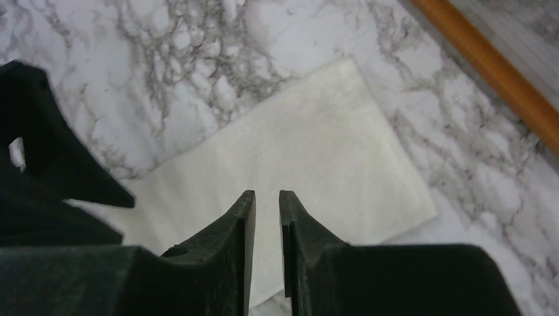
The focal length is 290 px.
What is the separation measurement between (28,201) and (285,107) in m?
0.209

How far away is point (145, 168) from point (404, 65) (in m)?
0.292

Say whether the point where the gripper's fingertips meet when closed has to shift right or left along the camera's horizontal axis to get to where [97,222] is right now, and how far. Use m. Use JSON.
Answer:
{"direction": "left", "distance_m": 0.120}

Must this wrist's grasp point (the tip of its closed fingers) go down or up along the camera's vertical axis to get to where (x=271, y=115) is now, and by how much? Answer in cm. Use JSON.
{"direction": "up", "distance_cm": 6.3}

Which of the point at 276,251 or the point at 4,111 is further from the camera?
the point at 276,251

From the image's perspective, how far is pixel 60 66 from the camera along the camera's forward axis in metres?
0.378

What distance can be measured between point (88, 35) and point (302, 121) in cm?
31.6

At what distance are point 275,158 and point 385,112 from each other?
113mm

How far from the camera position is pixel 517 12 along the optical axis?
0.240 meters

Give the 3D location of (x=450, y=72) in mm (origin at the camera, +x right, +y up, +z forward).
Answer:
(150, 77, 251)

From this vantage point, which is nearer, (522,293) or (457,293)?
(457,293)

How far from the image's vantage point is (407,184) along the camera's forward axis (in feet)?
0.821

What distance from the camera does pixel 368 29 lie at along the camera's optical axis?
0.274 m

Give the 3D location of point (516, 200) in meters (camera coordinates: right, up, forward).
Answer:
(0.189, -0.033, 0.228)

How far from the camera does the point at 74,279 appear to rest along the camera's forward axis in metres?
0.031

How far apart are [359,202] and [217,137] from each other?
0.159m

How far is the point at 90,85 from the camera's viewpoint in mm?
360

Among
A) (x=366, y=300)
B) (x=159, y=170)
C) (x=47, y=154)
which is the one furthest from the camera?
(x=159, y=170)

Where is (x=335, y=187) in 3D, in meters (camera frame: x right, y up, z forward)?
(0.050, -0.026, 0.266)

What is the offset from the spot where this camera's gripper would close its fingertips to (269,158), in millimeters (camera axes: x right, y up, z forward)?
(-6, 19, 137)

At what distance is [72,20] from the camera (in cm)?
38.2

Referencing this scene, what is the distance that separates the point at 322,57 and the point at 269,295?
237 mm

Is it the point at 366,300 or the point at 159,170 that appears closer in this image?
the point at 366,300

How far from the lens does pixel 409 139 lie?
0.834ft

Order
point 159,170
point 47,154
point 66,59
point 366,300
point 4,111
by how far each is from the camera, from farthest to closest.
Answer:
point 66,59 > point 159,170 > point 47,154 > point 4,111 > point 366,300

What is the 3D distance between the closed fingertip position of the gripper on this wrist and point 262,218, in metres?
0.136

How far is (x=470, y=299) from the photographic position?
30mm
